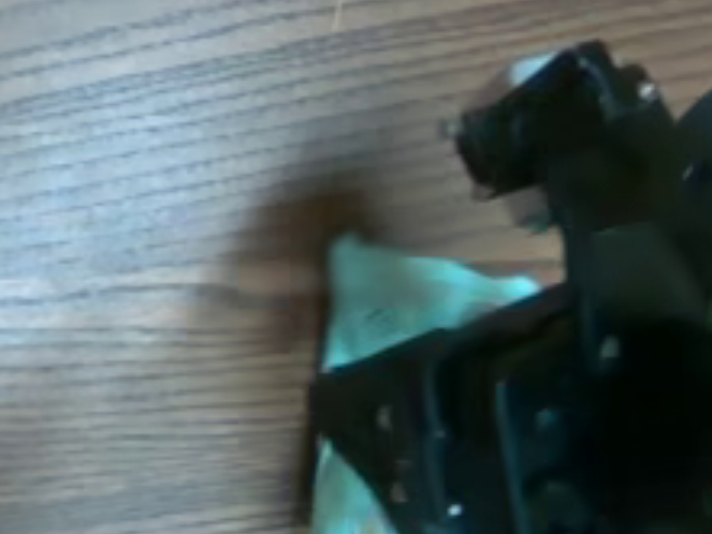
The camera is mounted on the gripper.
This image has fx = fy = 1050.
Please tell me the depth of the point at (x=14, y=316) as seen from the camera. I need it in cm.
33.5

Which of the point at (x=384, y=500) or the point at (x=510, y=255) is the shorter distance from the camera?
point at (x=384, y=500)

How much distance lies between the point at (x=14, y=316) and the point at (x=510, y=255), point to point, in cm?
18.6

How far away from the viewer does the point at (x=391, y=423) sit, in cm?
28.5

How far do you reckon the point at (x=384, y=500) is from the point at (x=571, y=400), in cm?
6.4

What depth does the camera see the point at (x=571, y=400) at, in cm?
25.9

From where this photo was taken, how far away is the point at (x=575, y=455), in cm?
26.1

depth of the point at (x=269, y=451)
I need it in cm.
36.8

